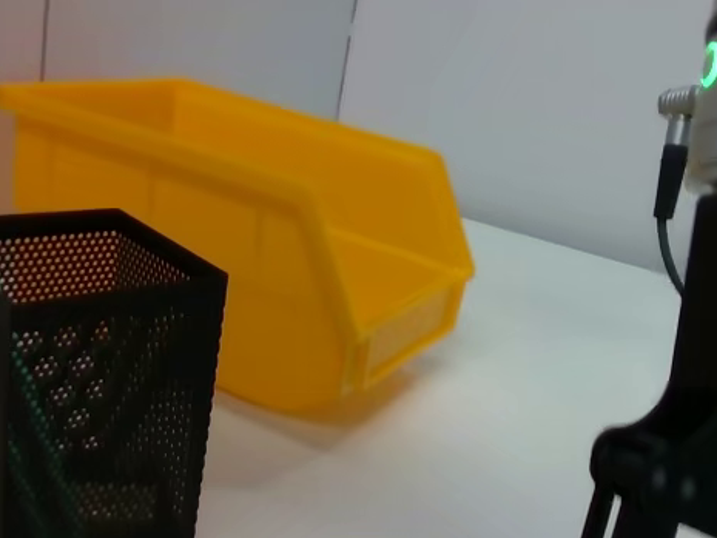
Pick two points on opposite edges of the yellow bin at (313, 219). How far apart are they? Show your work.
Real size ≈ 23.5 cm
Edge pixels: (15, 182), (457, 310)
Apparent size = sqrt((457 - 15)^2 + (310 - 182)^2) = 460 px
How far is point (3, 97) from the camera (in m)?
0.457
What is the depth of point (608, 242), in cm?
88.0
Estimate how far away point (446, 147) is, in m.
0.894
